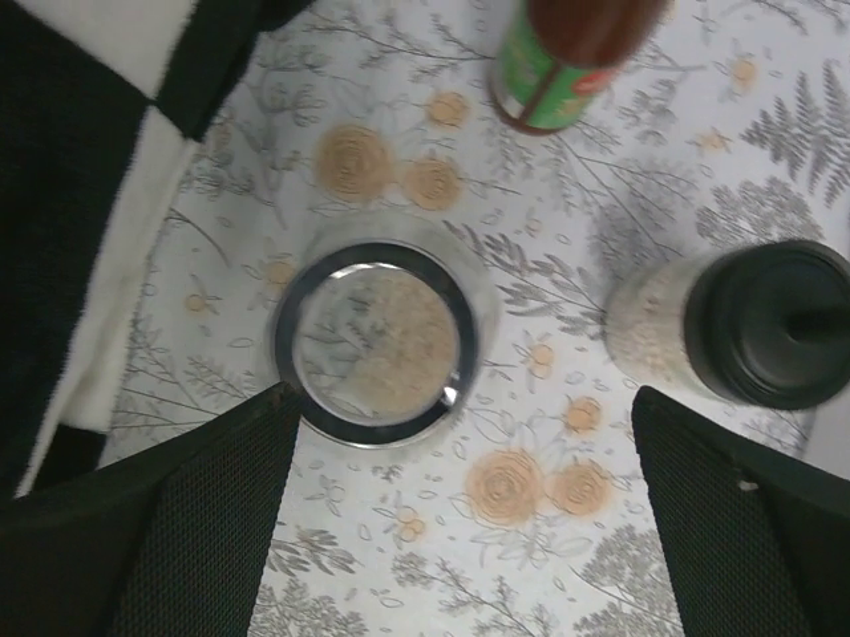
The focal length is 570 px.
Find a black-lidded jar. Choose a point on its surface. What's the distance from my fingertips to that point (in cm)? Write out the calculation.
Where the fingertips would meet: pixel (467, 397), depth ≈ 14.9 cm
Black-lidded jar: pixel (701, 339), depth ≈ 20.3 cm
Forward = object depth - fingertip depth = 20.3 - 14.9 = 5.4 cm
Right of the fingertips ≈ 8.3 cm
Down from the fingertips ≈ -1.4 cm
Straight-line distance = √(forward² + right² + down²) = √(5.4² + 8.3² + (-1.4)²) = 10.0 cm
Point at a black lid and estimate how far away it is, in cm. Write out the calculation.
Position in the image: (784, 279)
Opposite edges: (774, 244), (774, 408)
Size in the image = 408 - 244 = 164 px
Actual size ≈ 5.7 cm
Distance from the camera = focal length · actual size / size in the image = 570 · 5.7 / 164 = 19.8 cm
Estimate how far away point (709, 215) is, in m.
0.310
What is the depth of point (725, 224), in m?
0.311
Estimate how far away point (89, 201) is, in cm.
17.6
